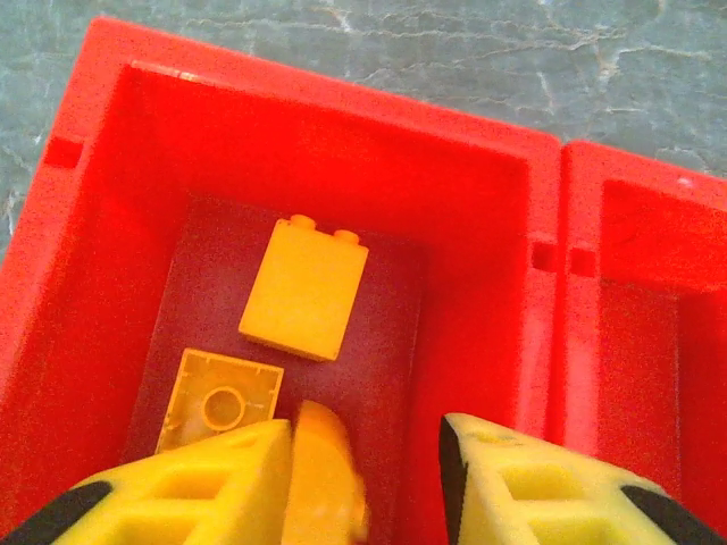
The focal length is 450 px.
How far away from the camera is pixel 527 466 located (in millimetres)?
70

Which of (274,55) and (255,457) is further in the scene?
(274,55)

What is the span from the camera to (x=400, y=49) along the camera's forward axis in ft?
0.68

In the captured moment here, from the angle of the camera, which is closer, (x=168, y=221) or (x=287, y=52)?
(x=168, y=221)

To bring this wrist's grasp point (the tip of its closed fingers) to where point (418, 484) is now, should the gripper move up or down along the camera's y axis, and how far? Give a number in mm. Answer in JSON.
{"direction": "down", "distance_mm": 34}

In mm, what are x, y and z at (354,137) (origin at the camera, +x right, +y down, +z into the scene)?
(-1, -35, 117)

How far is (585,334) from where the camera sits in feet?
0.35

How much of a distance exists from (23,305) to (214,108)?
0.06 metres

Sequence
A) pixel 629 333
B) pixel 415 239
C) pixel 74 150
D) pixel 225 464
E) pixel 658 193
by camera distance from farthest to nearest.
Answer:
1. pixel 629 333
2. pixel 415 239
3. pixel 658 193
4. pixel 74 150
5. pixel 225 464

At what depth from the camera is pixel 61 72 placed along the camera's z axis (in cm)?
17.7

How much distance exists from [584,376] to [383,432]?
0.08 meters

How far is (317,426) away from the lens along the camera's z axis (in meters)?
0.14

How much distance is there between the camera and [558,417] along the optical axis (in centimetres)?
10.1

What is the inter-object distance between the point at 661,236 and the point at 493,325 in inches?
2.82

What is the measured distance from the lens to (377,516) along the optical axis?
15.9 centimetres

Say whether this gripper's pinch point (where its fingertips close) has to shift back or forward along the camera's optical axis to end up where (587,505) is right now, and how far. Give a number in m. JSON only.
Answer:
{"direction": "back", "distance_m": 0.036}

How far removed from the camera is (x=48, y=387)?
9.4cm

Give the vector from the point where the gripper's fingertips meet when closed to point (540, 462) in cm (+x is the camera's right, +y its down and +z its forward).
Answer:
(2.7, -0.5, -2.4)

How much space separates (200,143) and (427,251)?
0.310ft

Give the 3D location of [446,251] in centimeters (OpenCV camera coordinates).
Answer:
(3.3, -0.8, 16.4)

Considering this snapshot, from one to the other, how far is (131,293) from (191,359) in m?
0.03

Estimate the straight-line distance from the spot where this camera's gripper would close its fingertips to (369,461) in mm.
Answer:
78

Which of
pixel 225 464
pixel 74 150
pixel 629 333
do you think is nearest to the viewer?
pixel 225 464

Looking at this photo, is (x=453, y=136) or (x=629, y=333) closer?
(x=453, y=136)

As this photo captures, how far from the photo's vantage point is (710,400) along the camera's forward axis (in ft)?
0.59

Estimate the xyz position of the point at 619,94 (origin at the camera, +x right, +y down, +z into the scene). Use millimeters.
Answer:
(134, -92, 226)

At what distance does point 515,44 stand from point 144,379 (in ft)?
0.74
